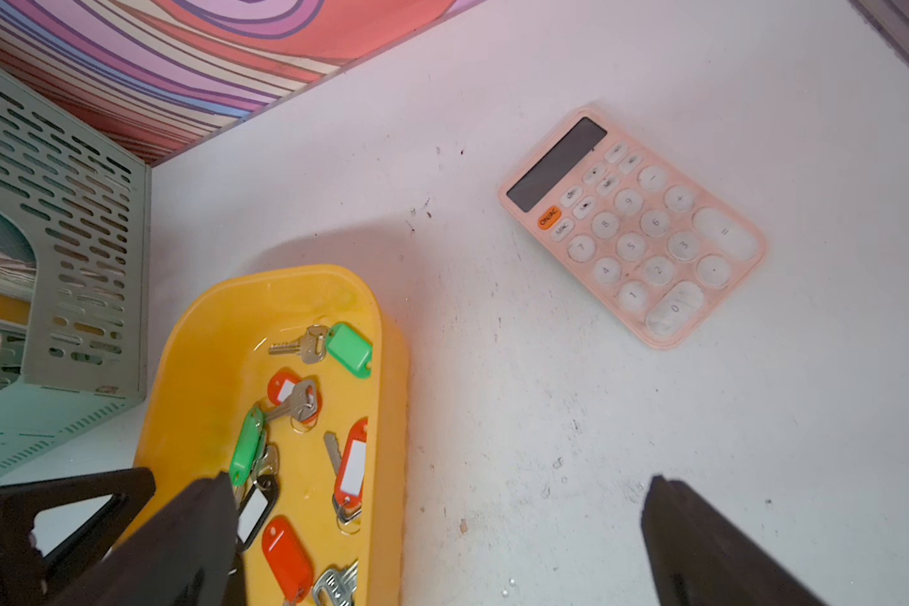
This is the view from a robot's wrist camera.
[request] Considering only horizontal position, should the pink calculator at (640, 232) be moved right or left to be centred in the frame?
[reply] Left.
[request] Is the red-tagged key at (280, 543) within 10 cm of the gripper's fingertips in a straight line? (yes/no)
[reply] No.
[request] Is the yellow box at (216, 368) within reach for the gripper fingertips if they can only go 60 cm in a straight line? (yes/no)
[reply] Yes.
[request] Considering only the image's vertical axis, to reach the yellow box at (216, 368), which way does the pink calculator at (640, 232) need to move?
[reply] Down.
